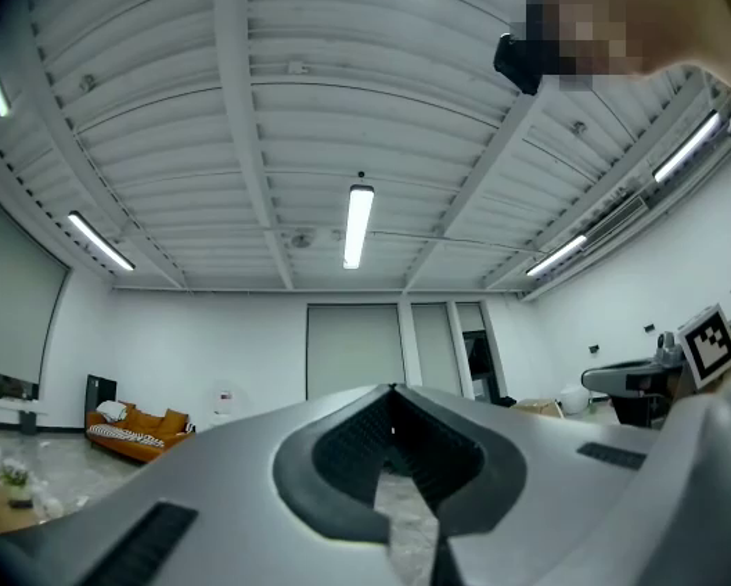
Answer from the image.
**Question:** I'd like to know which is nearer the camera: pixel x=389, y=305 or pixel x=295, y=272.
**Answer:** Pixel x=295, y=272

**Question:** I'd like to know which is nearer the camera: pixel x=310, y=387 or pixel x=398, y=214.
**Answer:** Pixel x=398, y=214

**Question:** I'd like to know which is nearer the camera: pixel x=528, y=369 or pixel x=356, y=220.
**Answer:** Pixel x=356, y=220

**Question:** So is pixel x=229, y=158 further from the camera than 3 ft, would you say? Yes or no?
**Answer:** Yes

**Question:** Between pixel x=229, y=158 and pixel x=389, y=305, what's the distance (feet)?
**Answer:** 10.0 ft

**Question:** Can you estimate how far pixel x=295, y=272 is from pixel x=356, y=220 (feet)?
**Answer:** 5.7 ft

